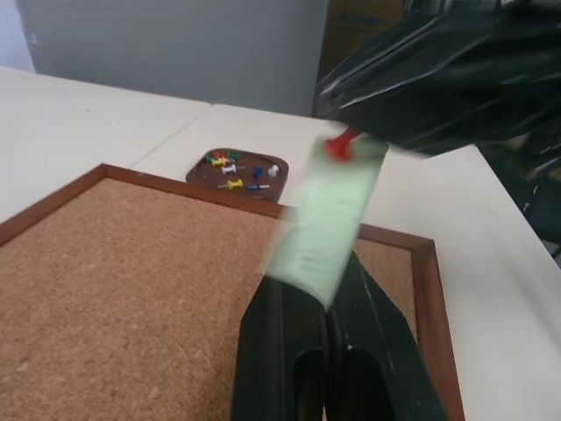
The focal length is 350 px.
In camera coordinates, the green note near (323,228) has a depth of 7.3 cm.
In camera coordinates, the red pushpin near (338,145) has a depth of 7.7 cm.
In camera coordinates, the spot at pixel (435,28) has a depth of 7.3 cm.
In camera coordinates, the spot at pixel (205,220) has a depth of 26.0 cm.
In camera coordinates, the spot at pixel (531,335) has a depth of 20.8 cm.
